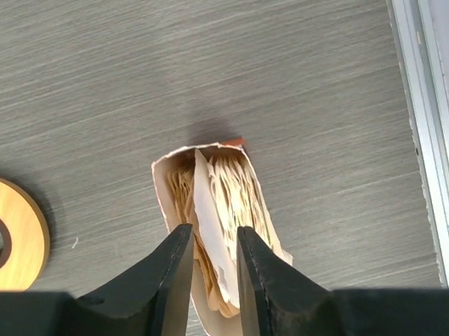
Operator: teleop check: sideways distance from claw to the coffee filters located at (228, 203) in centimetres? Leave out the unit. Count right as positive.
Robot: +0.8
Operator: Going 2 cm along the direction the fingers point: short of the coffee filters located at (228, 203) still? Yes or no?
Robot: Yes
